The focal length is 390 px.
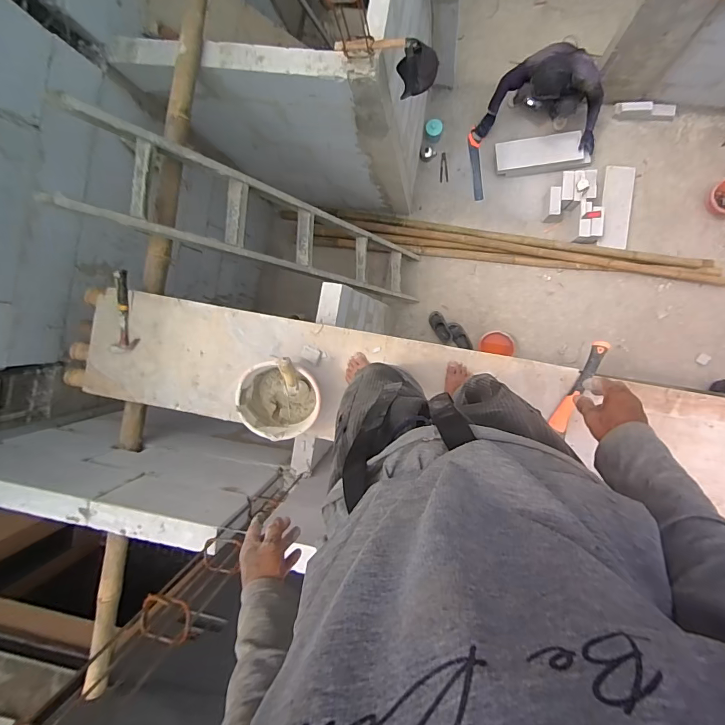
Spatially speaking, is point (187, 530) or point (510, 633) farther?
point (187, 530)

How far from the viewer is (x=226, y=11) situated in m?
1.863

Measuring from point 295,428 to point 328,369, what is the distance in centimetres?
23.3

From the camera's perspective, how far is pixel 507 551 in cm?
25.8

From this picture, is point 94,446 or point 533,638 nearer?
point 533,638

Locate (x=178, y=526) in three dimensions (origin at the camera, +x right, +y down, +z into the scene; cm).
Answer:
(-50.8, 45.4, 119.2)

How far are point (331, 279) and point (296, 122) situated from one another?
34.27 inches

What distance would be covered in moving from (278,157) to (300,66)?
1065mm

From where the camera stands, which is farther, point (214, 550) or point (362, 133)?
point (362, 133)

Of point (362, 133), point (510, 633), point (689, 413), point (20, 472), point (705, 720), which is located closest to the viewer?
point (705, 720)

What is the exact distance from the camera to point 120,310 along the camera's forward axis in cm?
145.6

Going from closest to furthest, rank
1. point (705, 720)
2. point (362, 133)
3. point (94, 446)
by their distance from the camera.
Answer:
1. point (705, 720)
2. point (94, 446)
3. point (362, 133)

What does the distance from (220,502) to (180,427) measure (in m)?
0.587

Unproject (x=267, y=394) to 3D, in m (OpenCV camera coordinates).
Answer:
(-0.300, 0.095, 1.304)

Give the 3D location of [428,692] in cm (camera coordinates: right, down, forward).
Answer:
(3.0, 14.0, 17.8)

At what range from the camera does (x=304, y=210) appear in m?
1.964

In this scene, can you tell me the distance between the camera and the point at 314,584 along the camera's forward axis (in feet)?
1.131

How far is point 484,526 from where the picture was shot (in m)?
0.286

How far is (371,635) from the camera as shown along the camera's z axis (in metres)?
0.224

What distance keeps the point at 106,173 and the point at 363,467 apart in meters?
1.816

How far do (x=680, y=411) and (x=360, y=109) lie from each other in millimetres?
1623

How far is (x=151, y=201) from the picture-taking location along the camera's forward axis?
140.8cm

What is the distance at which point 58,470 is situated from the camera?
1422mm
